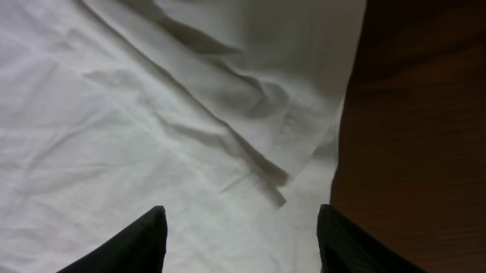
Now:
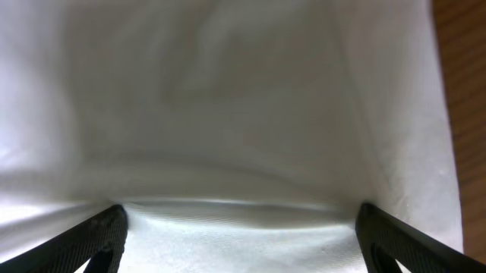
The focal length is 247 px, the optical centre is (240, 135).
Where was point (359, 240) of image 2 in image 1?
on the gripper
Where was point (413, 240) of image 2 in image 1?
on the gripper
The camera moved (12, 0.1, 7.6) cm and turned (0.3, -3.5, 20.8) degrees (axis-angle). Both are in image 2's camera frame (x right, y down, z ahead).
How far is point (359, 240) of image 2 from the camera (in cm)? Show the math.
Match in image 1: it moves with the camera, so can't triangulate
Estimated depth ≈ 9.6 cm
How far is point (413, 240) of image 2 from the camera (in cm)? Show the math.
Match in image 1: it moves with the camera, so can't triangulate
Estimated depth ≈ 6.8 cm
